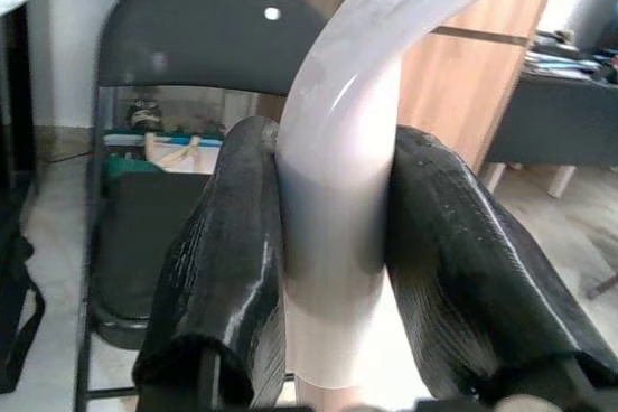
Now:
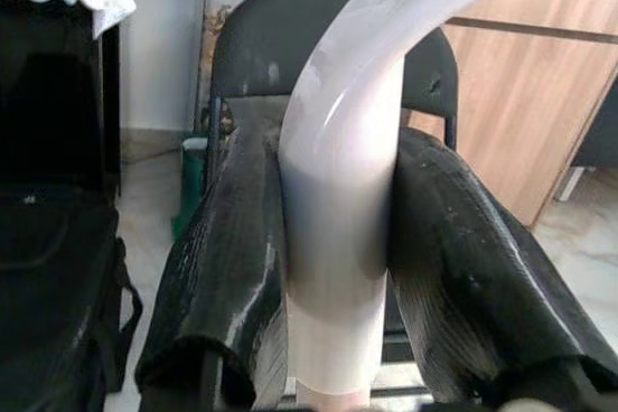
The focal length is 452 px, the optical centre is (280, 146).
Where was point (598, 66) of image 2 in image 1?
[501, 65]
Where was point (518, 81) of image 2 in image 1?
[427, 78]
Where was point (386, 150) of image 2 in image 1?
on the gripper
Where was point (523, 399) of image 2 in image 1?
on the gripper
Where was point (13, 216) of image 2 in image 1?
out of view
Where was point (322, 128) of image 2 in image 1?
moved
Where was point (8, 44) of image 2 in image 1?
out of view
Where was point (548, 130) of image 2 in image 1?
[459, 126]
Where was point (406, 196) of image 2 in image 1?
on the gripper
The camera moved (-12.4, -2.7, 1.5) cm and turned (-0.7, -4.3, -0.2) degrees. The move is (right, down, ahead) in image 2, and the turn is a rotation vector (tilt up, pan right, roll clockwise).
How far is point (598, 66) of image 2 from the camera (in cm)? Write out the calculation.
In image 1: (501, 65)
Lens distortion: small
Corrected for the turn = (501, 65) rotated by (0.7, 4.3, 0.2) degrees = (546, 57)
Disparity in x = 546 − 598 = -52 px
Pixels from centre = 546 − 280 = 266 px
Depth = (focal length × move right − pixels from centre × move ahead) ÷ disparity = (452 × (-12.4) − 266 × 1.5) ÷ (-52) = (-5604.8 − 399) ÷ (-52) = -6003.8 ÷ (-52) = 115.5 cm
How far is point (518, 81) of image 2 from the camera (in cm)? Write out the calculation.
In image 1: (427, 78)
Lens distortion: small
Corrected for the turn = (427, 78) rotated by (0.7, 4.3, 0.2) degrees = (466, 71)
Disparity in x = 466 − 518 = -52 px
Pixels from centre = 466 − 280 = 186 px
Depth = (focal length × move right − pixels from centre × move ahead) ÷ disparity = (452 × (-12.4) − 186 × 1.5) ÷ (-52) = (-5604.8 − 279) ÷ (-52) = -5883.8 ÷ (-52) = 113.2 cm
